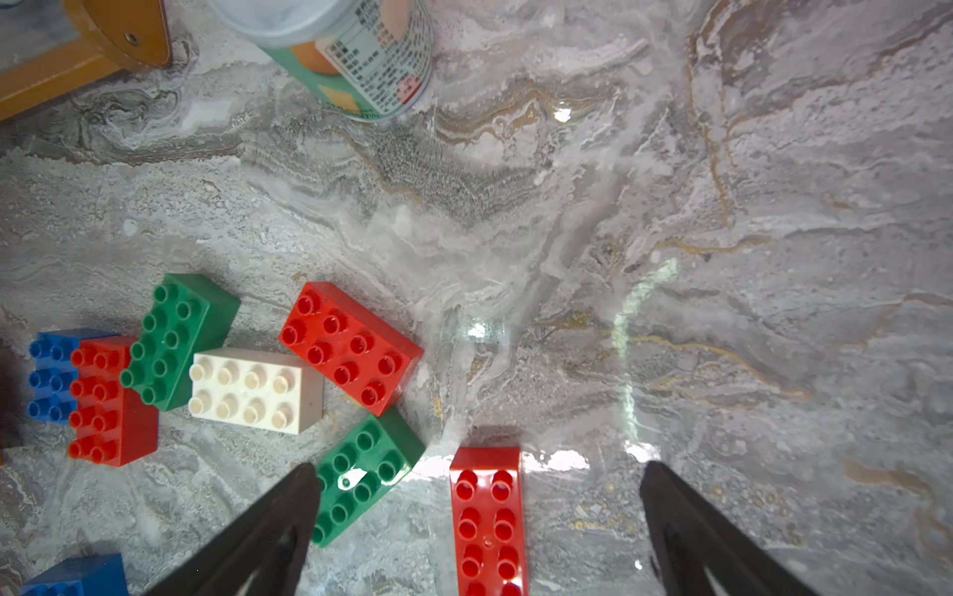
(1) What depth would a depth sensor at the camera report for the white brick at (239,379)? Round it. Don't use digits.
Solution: Seventeen centimetres.
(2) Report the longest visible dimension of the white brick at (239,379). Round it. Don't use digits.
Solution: Seven centimetres.
